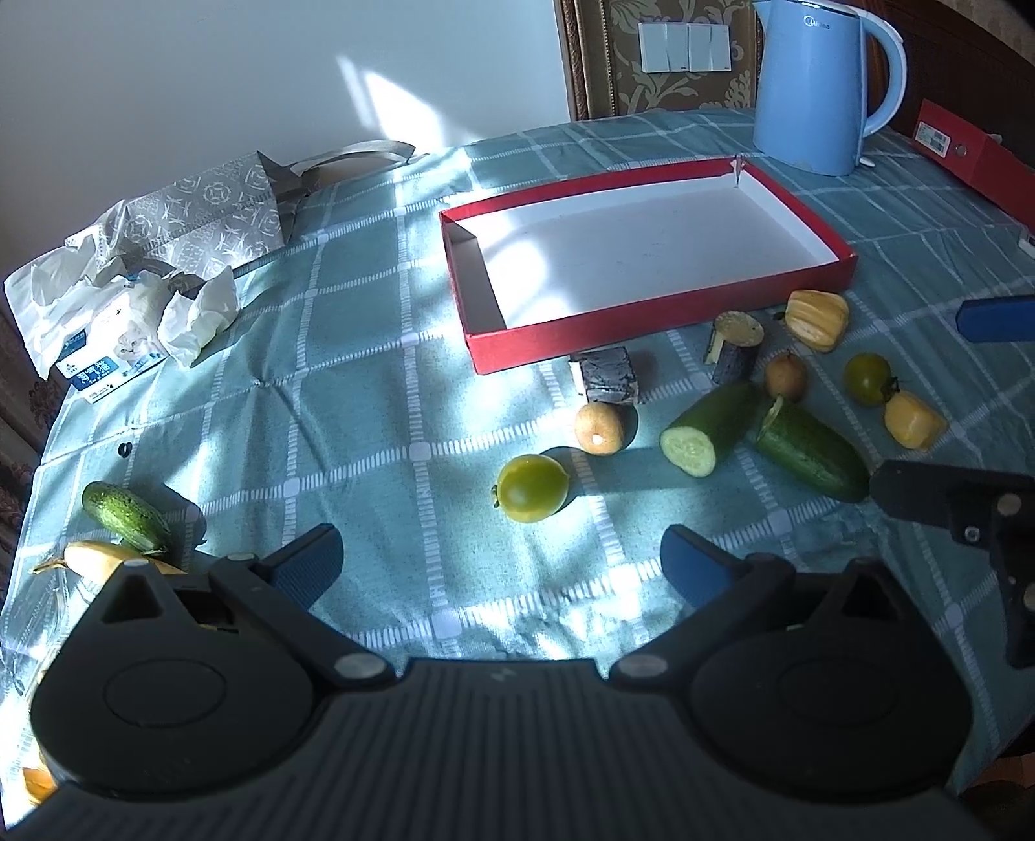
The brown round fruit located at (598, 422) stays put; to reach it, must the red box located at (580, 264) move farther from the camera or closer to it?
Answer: closer
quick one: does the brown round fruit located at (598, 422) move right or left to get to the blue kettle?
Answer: right
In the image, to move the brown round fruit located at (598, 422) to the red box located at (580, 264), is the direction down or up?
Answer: up
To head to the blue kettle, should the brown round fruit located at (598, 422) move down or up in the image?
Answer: up
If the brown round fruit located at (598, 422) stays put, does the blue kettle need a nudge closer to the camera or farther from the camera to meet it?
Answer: closer
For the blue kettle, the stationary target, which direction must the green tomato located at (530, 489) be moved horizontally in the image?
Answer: right
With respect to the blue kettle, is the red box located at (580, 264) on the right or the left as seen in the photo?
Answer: left
